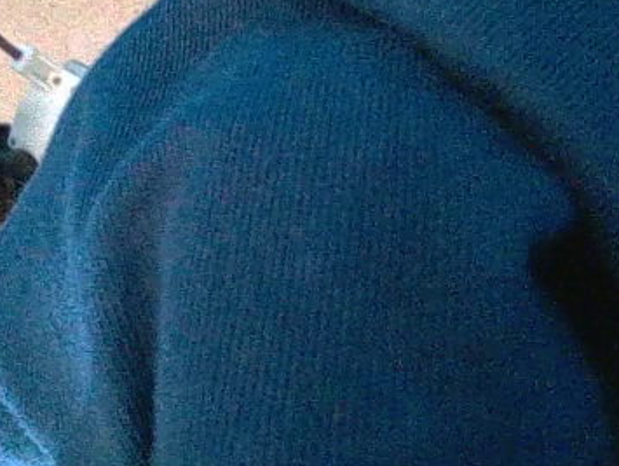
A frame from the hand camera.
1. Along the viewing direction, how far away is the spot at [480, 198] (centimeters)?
Around 6.4 centimeters.
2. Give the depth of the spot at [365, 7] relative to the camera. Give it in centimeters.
Roughly 7.3 centimeters from the viewpoint.
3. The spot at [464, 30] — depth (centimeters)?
Looks like 6.7 centimeters.
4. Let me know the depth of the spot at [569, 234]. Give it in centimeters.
It's 6.9 centimeters away.
